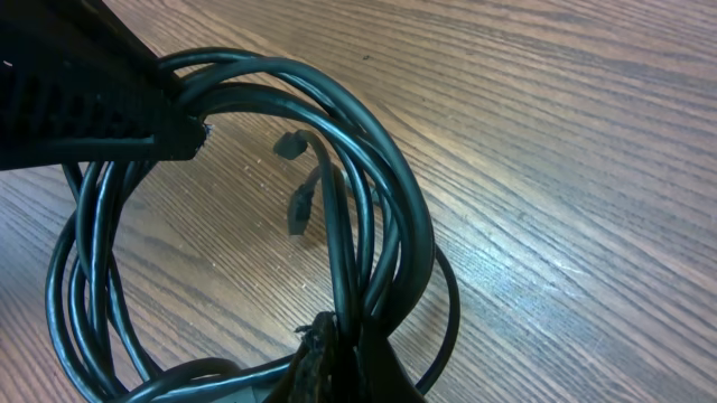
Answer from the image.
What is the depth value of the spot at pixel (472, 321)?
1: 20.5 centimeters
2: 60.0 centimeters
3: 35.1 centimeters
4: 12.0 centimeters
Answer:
1
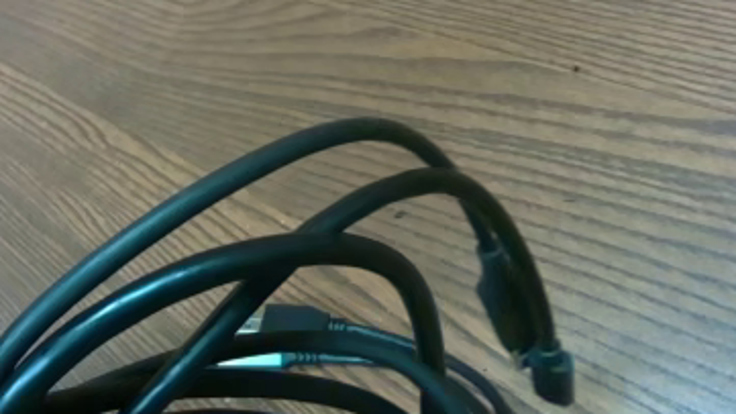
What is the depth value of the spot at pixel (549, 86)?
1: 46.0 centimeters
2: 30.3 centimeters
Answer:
2
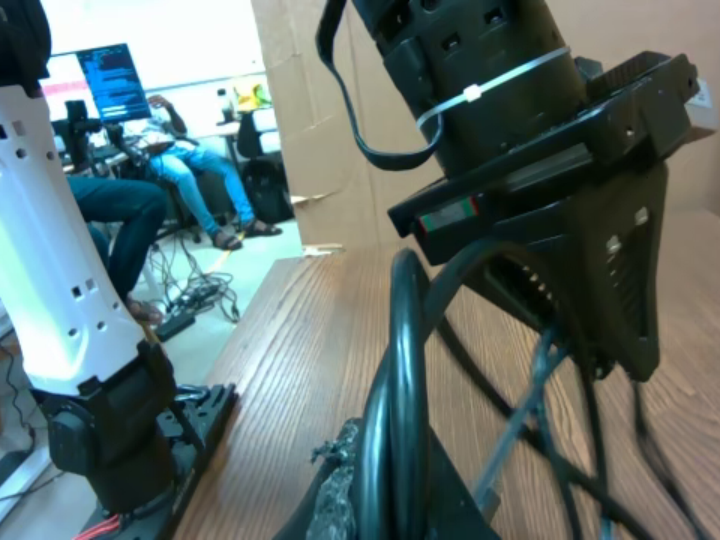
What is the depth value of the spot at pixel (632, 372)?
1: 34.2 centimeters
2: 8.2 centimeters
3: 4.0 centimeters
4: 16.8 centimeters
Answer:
4
